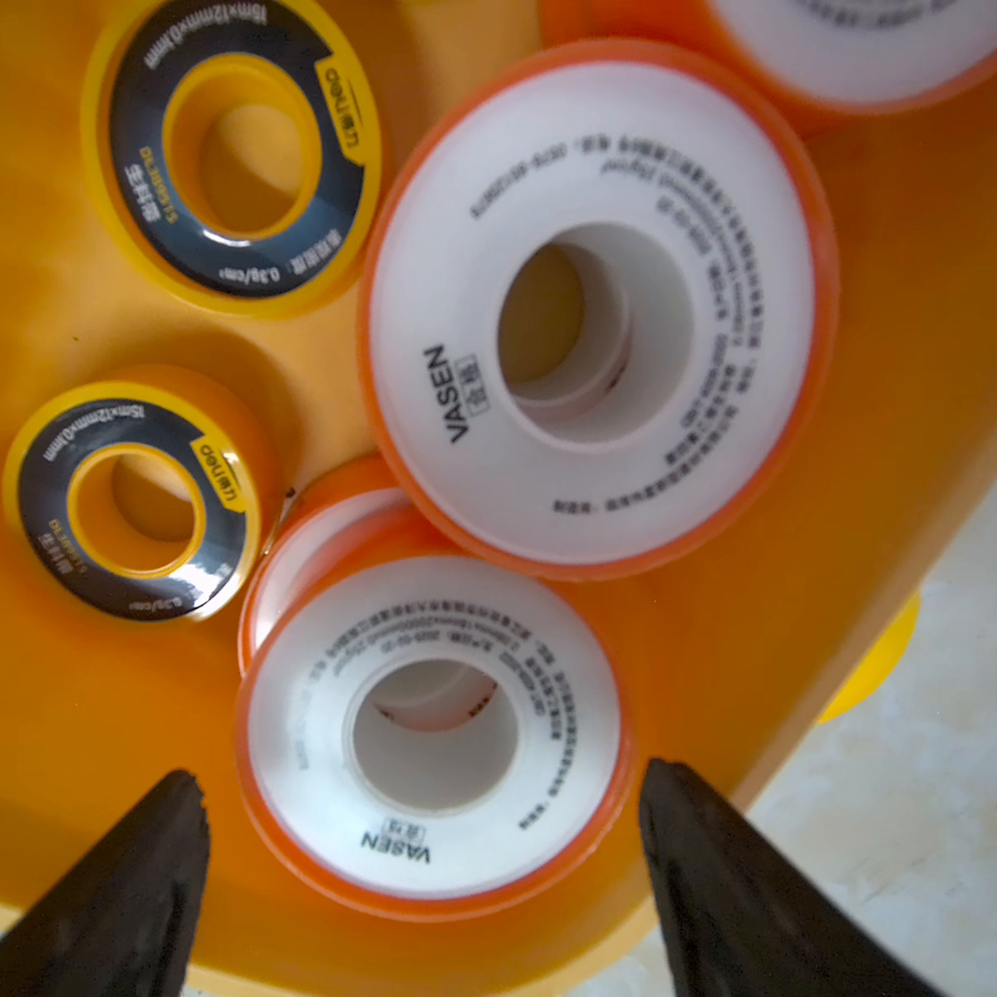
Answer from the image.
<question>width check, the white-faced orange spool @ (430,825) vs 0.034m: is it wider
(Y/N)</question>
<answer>Y</answer>
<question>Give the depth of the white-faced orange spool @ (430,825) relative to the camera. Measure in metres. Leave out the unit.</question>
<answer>0.108</answer>
